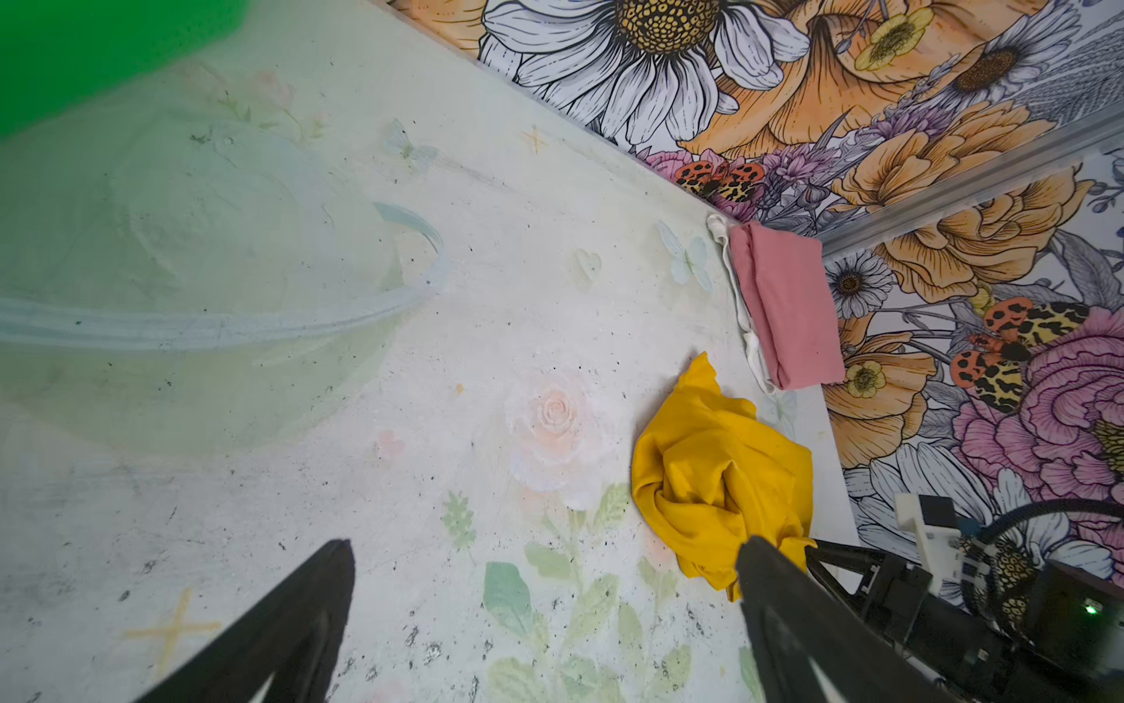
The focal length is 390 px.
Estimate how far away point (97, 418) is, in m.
0.183
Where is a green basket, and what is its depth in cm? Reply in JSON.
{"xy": [130, 37], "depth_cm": 22.4}
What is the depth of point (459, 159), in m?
0.350
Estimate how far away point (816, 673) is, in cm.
7.9
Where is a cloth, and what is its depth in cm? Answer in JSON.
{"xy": [720, 474], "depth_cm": 34.0}
